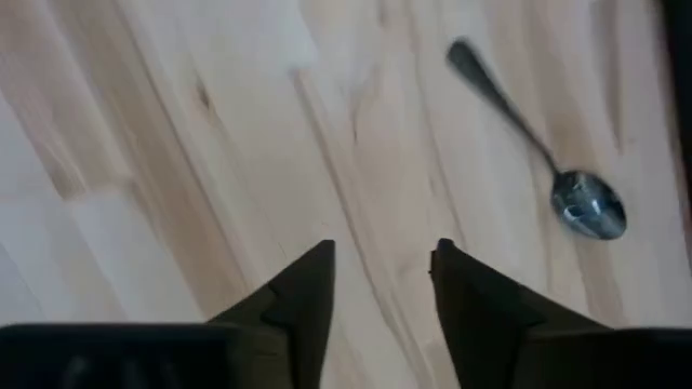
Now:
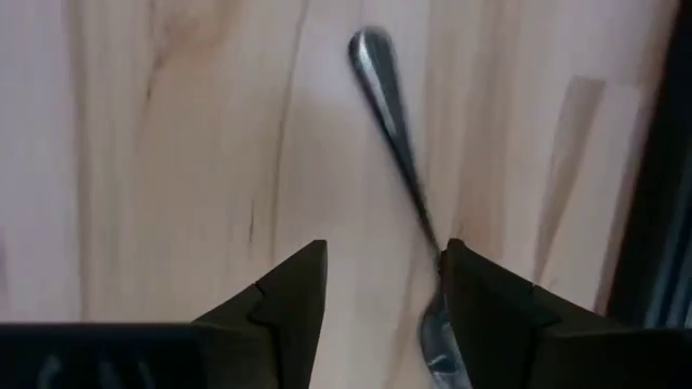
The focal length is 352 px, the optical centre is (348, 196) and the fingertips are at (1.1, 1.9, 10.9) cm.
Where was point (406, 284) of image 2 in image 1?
[531, 177]
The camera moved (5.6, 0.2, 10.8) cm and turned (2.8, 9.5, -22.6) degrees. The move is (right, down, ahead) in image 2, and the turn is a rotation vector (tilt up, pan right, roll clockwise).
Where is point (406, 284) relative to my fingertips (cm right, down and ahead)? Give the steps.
Same point in image 1: (531, 177)
Lens distortion: small
Corrected for the turn = (531, 177) rotated by (-2.8, -9.5, 22.6) degrees = (455, 251)
Shift in x = 455 - 406 = 49 px
Pixels from centre = 455 - 348 = 107 px
Depth = (focal length · move right - pixels from centre · move ahead) / shift = (352 · 5.6 - 107 · 10.8) / 49 = (1971.2 - 1155.6) / 49 = 815.6 / 49 = 16.6 cm
Right of the camera = (x - centre x) · depth / focal length = (406 - 348) · 16.6 / 352 = 2.7 cm
Down from the camera = (y - centre y) · depth / focal length = (284 - 196) · 16.6 / 352 = 4.2 cm
From the fingertips = (right, down, depth) - fingertips = (2.7, 4.2, 16.6) - (1.1, 1.9, 10.9) = (1.6, 2.3, 5.7) cm
Is that point where the fingertips would close? no
